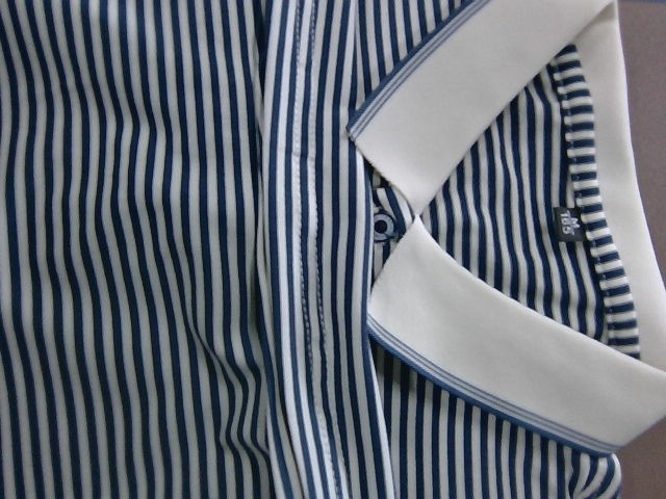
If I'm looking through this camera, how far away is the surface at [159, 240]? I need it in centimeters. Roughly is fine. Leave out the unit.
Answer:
17
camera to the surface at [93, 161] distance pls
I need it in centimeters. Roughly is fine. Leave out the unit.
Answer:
17
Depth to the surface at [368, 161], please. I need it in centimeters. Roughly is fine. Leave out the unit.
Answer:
18
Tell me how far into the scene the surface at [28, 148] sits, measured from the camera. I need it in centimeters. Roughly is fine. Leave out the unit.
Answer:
17
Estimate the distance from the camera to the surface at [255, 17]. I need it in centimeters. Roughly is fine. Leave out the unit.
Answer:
18
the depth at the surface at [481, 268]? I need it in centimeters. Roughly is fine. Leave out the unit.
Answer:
19
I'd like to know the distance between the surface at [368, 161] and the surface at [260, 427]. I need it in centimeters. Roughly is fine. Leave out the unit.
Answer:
10
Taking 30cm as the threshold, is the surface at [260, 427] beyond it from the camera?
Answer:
No
